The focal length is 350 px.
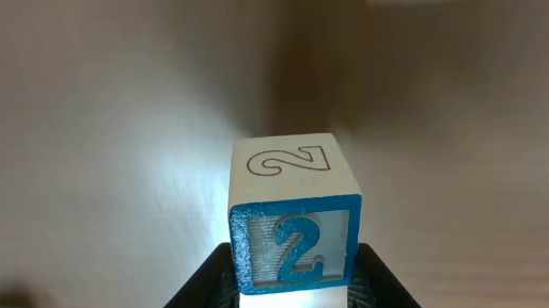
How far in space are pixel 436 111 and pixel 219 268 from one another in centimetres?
9.5

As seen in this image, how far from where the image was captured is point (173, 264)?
15.0cm

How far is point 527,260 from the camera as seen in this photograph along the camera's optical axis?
0.469 feet

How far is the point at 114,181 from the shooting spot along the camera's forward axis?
0.454 ft

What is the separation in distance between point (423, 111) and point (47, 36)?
0.136m

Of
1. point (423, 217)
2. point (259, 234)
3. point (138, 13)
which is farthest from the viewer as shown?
point (423, 217)

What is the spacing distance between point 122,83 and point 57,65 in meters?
0.023

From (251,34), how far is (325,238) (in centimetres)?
7.5

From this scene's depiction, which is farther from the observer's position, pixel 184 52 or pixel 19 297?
pixel 19 297

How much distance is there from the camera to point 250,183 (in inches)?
3.20

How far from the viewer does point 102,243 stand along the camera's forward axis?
0.148m

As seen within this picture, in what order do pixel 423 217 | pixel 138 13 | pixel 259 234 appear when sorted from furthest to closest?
1. pixel 423 217
2. pixel 138 13
3. pixel 259 234

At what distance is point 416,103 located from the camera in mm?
124

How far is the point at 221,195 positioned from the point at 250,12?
0.228 feet

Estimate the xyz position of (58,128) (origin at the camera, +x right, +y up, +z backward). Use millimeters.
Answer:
(-81, 10, -132)

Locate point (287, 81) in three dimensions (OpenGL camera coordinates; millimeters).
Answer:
(5, 26, -124)

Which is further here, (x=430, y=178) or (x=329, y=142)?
(x=430, y=178)

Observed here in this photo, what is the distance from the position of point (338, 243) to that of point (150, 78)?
0.088m

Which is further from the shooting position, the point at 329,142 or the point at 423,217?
the point at 423,217

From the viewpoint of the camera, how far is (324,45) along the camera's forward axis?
11.9 cm

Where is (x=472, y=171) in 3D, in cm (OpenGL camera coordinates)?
(7.7, -0.7, -13.2)

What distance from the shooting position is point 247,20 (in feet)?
0.385

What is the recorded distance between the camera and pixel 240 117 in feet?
0.421
